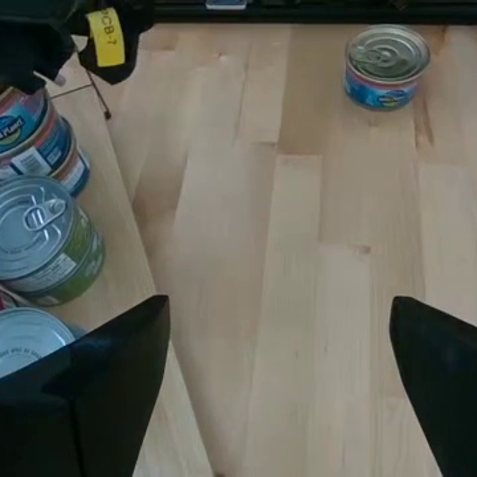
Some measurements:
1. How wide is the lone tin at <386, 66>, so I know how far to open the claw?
7.5 cm
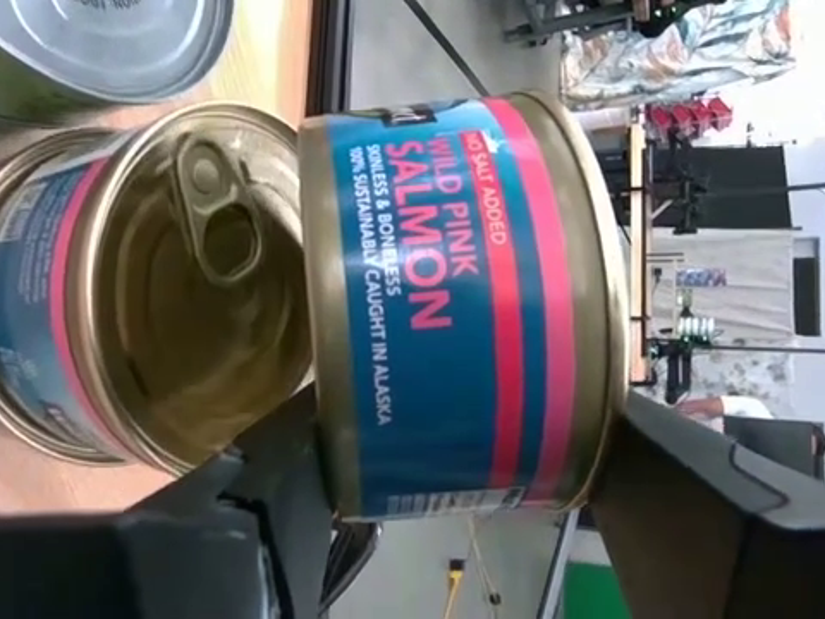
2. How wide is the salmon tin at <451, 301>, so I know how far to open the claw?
4.5 cm
